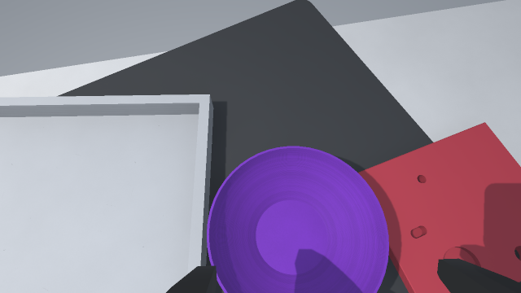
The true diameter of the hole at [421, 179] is 6 mm.
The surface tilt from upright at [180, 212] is 90 degrees.
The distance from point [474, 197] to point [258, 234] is 153 mm.
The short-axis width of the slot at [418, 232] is 6 mm.
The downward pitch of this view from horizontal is 66 degrees.
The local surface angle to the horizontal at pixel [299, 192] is 42 degrees.
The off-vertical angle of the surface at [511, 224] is 90 degrees.
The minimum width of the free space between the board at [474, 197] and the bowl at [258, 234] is 19 mm.
